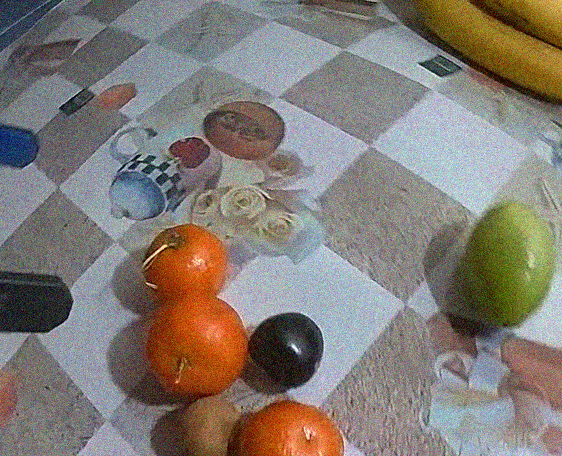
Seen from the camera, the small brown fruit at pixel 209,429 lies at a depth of 154 mm.
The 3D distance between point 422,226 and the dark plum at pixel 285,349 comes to 93 mm.
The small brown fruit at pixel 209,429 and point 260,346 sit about 37 mm from each other.
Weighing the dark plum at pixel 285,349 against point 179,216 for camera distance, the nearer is the dark plum at pixel 285,349.
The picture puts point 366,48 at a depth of 296 mm.
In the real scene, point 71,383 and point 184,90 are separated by 189 mm, point to point.
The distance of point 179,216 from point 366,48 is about 168 mm.
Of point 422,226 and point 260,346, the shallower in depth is point 260,346.
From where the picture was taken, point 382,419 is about 169 mm away.
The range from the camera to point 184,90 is 292 mm.
